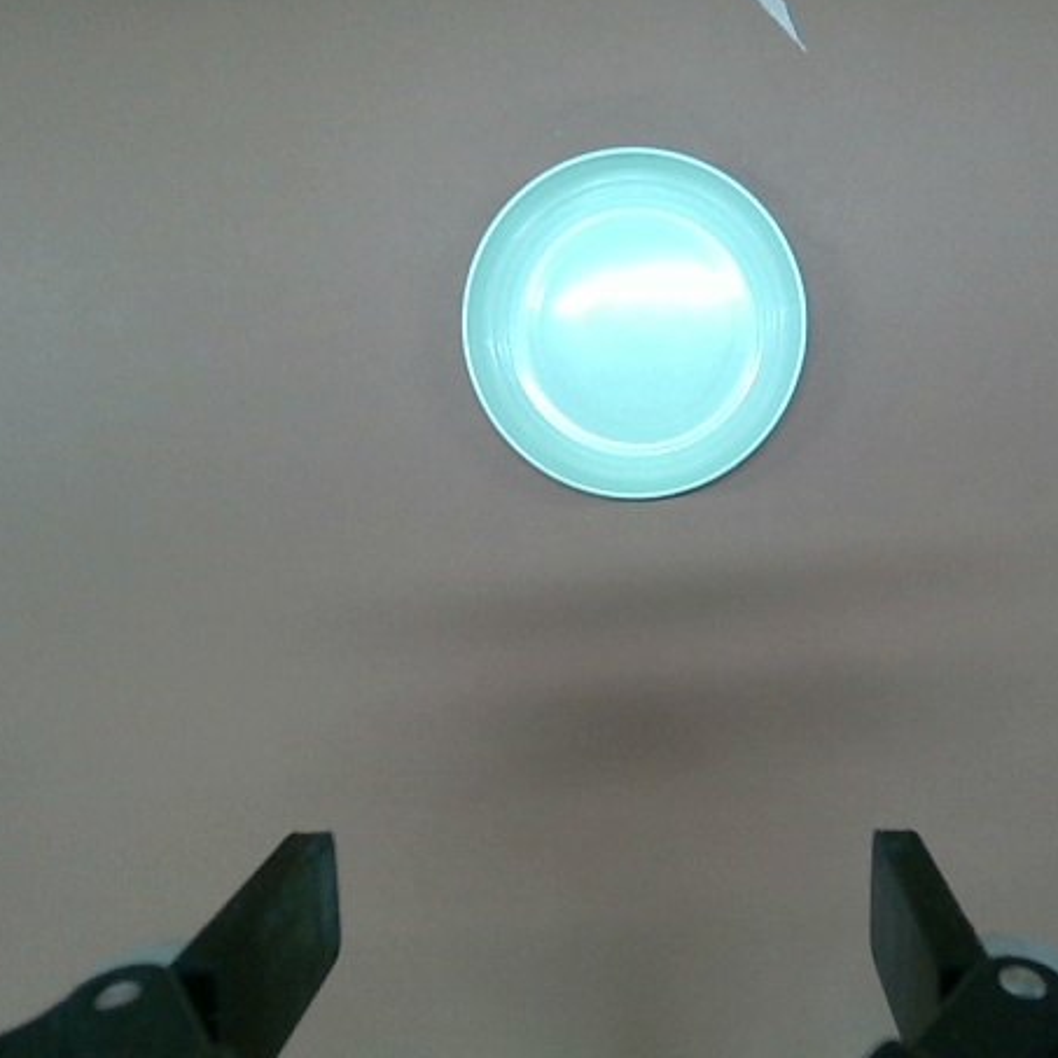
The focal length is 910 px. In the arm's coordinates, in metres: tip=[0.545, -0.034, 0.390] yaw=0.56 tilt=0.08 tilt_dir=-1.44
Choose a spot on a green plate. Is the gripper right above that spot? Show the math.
Green plate: pixel (636, 321)
Going straight down, the gripper lands at: (668, 505)
Error right in the image ≈ -0.018 m
Error up in the image ≈ 0.111 m
Image right, in the arm's axes = (cos(yaw), sin(yaw)) = (cos(0.56), sin(0.56)) = (0.847, 0.531)
Image up, in the arm's axes = (-sin(yaw), cos(yaw)) = (-0.531, 0.847)
Move = error right × image right + error up × image up = -0.018 × (0.847, 0.531) + 0.111 × (-0.531, 0.847) = (-0.074, 0.084) m
Goal = tip + move = (0.545, -0.034) + (-0.074, 0.084) = (0.471, 0.050) m
Distance to move = √((-0.074)² + 0.084²) = 0.112 m
Lined up (within 0.02 m)? 0.112 ≥ 0.02, so no
